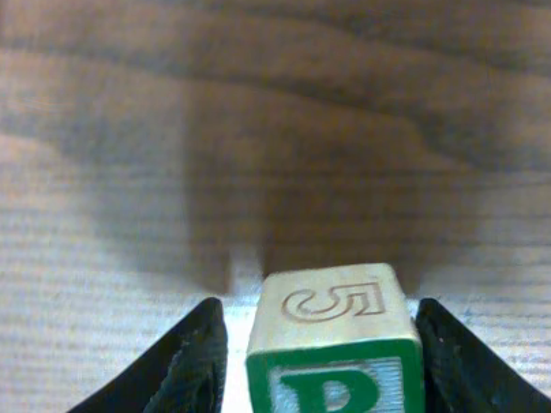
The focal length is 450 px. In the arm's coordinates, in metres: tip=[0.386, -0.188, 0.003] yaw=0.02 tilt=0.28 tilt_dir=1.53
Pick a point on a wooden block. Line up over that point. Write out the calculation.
Wooden block: pixel (333, 349)
Going straight down, the gripper lands at: (309, 324)
Offset right in the image ≈ 0.004 m
Offset up in the image ≈ 0.009 m (measured parallel to the ground, though from here the point appears below the landing spot)
Image right, in the arm's axes = (cos(yaw), sin(yaw)) = (cos(0.02), sin(0.02)) = (1.000, 0.020)
Image up, in the arm's axes = (-sin(yaw), cos(yaw)) = (-0.020, 1.000)
Move = offset right * image right + offset up * image up = 0.004 * (1.000, 0.020) + 0.009 * (-0.020, 1.000) = (0.004, 0.009) m
Goal = tip + move = (0.386, -0.188) + (0.004, 0.009) = (0.390, -0.179) m
Distance to move = sqrt(0.004^2 + 0.009^2) = 0.010 m
Lined up before moving (within 0.02 m)? 0.010 < 0.02, so yes
